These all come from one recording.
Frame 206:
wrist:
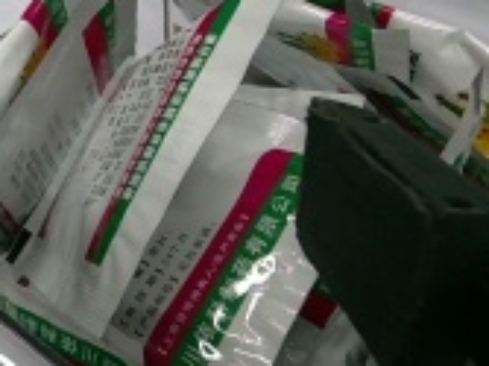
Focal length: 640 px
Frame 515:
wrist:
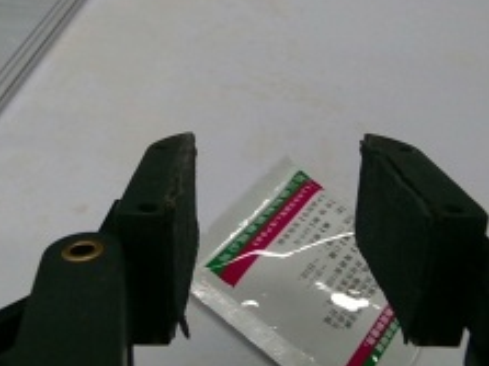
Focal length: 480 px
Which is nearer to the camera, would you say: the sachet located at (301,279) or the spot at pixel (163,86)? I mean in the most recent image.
The sachet located at (301,279) is in front.

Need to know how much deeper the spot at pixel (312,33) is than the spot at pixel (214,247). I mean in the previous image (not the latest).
Approximately 2.2 inches.

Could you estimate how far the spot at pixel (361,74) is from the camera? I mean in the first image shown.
Somewhere near 6.9 inches.

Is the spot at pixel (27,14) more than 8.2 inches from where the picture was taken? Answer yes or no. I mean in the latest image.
Yes.

